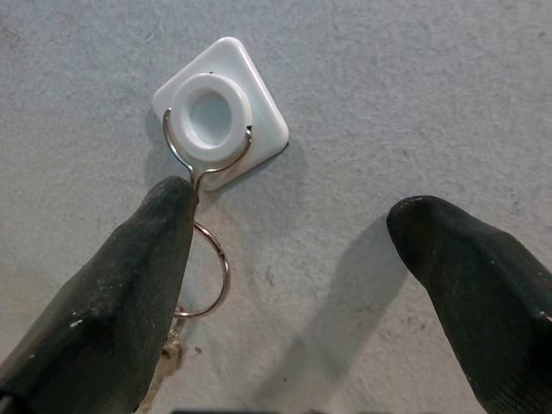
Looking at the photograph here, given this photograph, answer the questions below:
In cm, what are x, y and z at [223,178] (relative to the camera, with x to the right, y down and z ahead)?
(-1.8, -0.8, 12.4)

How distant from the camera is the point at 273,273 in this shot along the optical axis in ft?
0.423

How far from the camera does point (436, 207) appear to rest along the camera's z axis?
0.092 metres

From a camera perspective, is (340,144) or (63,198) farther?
(63,198)

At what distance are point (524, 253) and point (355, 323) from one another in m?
0.067

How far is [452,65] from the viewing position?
0.094 metres

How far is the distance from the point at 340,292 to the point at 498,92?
0.076 meters

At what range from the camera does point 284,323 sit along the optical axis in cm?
13.3

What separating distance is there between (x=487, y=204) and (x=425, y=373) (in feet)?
0.200

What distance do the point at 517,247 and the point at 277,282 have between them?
0.080 metres

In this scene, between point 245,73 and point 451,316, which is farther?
point 245,73

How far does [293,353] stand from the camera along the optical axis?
13.5 centimetres

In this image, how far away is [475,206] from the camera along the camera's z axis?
0.327 feet

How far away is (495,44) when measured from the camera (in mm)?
90

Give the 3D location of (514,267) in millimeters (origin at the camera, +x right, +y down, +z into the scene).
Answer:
(43, 12, 64)

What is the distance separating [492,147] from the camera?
0.095 m

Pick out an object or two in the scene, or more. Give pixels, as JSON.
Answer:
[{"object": "ring", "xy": [212, 275]}]

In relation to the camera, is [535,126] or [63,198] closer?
[535,126]
